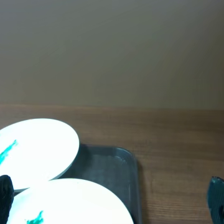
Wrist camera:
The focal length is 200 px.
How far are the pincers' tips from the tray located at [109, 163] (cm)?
29.9 cm

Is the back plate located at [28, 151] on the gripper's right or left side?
Left

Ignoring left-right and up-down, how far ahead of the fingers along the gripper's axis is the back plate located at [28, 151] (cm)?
26.3 cm

